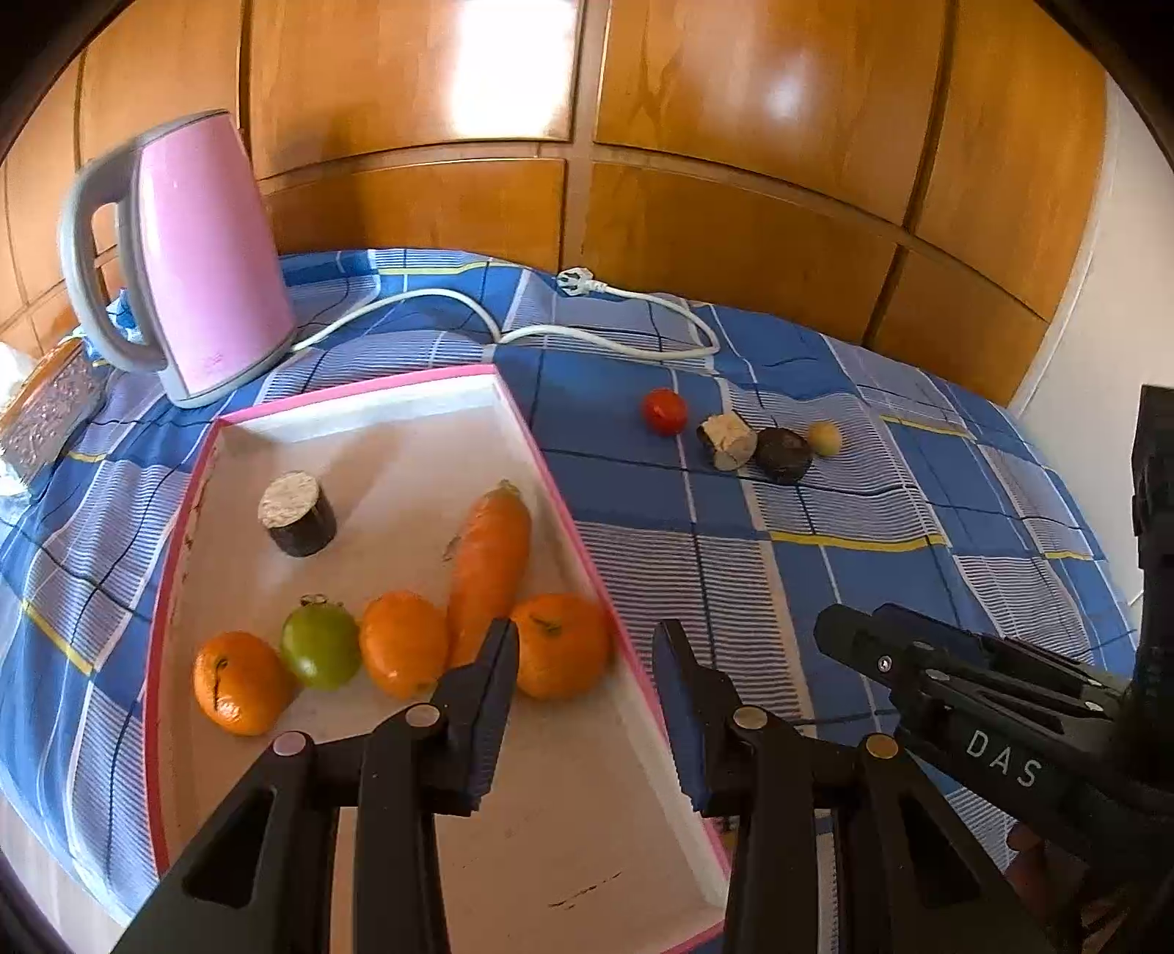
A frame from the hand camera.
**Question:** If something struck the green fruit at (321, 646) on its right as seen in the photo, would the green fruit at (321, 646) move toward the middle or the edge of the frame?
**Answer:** The edge.

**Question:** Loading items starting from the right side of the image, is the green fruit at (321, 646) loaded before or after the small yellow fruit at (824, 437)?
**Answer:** After.

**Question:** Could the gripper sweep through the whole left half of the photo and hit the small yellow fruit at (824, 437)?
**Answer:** No.

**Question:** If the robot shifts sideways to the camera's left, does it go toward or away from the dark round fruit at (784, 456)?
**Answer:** Away from.

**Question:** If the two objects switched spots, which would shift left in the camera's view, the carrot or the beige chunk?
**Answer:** The beige chunk.

